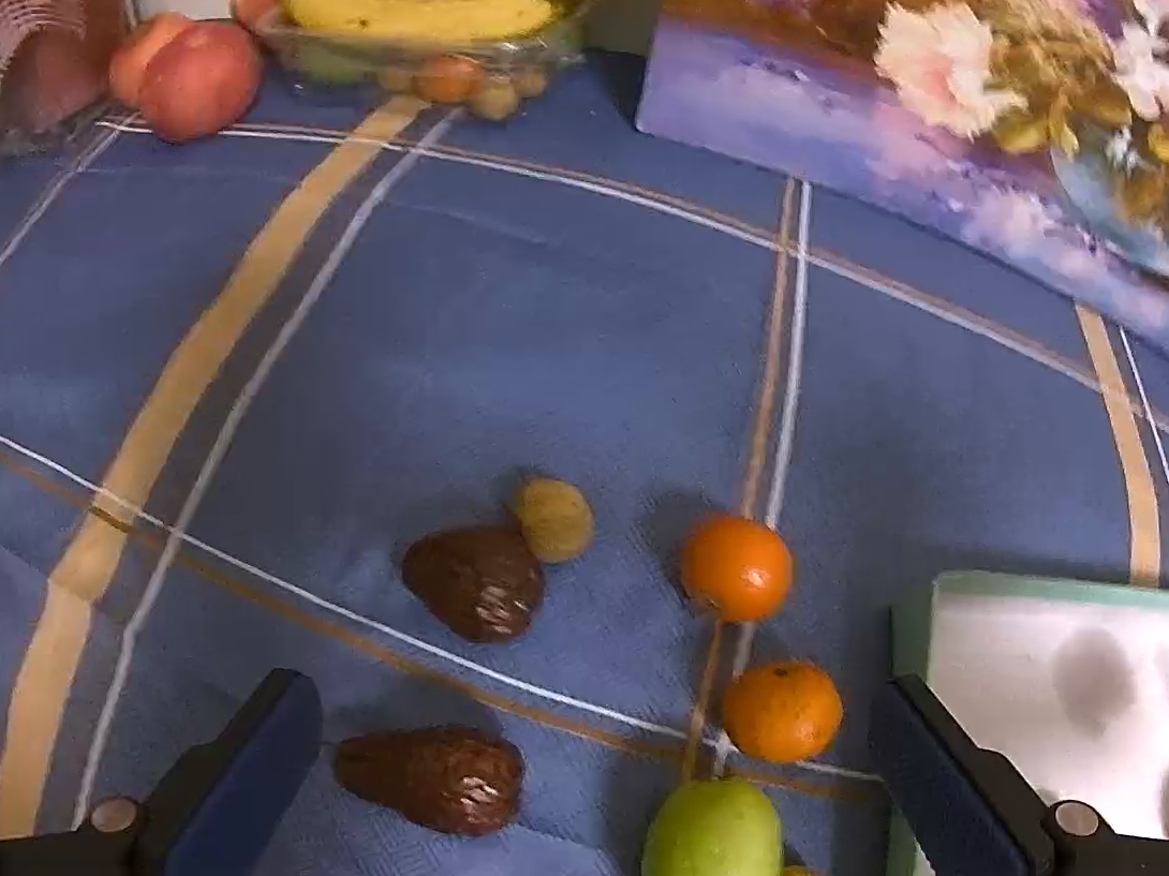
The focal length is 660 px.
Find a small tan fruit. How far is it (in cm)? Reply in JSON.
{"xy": [557, 522], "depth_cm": 20.4}
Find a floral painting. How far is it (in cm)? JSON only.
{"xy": [997, 58], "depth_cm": 23.8}
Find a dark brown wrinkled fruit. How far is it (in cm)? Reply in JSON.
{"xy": [449, 778], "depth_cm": 15.9}
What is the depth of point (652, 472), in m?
0.234
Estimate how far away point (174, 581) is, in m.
0.196
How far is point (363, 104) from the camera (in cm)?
32.7
